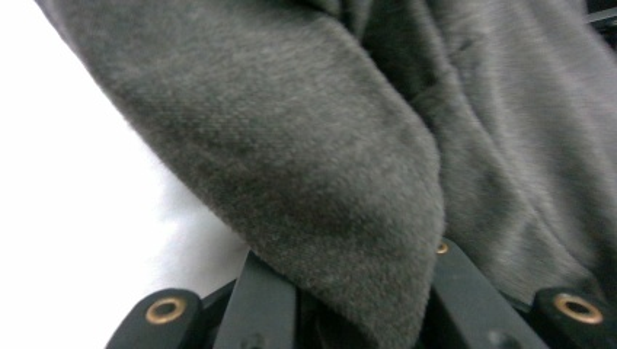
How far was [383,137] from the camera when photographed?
0.224ft

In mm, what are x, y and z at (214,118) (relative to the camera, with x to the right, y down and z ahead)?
(-19, -11, 63)

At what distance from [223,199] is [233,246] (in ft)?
0.180

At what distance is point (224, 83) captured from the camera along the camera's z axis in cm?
6.3

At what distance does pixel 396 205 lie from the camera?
6.4cm

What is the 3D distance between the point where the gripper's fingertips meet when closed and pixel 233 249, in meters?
0.043

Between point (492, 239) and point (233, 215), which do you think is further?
point (492, 239)

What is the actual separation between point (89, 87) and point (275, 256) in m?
0.103

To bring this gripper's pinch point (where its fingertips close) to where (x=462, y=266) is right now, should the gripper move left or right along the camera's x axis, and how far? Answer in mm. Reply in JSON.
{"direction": "right", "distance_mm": 24}

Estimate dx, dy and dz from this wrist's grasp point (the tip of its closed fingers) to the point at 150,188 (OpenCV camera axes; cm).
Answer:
(-7.0, -0.2, 0.7)

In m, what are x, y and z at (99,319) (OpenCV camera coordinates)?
(-0.069, 0.048, 0.104)

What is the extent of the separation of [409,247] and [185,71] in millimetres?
57

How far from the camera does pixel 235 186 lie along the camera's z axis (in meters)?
0.067

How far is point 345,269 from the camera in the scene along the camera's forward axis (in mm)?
66

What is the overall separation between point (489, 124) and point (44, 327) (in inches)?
6.34

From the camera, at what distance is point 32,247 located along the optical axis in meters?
0.099

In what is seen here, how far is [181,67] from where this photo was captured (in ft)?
0.207

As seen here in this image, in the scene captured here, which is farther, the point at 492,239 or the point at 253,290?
the point at 492,239

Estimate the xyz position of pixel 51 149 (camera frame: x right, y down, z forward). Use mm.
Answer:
(-88, -9, 107)

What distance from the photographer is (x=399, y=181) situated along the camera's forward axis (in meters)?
0.065

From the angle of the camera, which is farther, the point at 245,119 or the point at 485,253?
the point at 485,253

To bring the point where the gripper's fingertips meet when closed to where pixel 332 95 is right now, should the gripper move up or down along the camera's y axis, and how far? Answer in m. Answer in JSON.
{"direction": "up", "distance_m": 0.025}

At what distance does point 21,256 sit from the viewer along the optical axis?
97 mm

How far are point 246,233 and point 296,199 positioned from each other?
0.047 feet

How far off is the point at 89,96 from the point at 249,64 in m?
0.087
